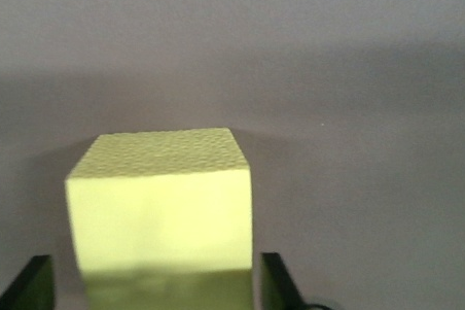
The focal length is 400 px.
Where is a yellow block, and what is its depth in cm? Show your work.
Position in the image: (159, 203)
Endpoints: (73, 243), (252, 231)
Size in pixels = √((252 - 73)² + (243 - 231)²) = 179 px
Real size ≈ 5.9 cm
Depth = focal length · real size / size in pixels = 400 · 5.9 / 179 = 13.2 cm
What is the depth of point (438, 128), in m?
0.187
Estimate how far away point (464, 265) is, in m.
0.212
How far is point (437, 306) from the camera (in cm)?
22.1
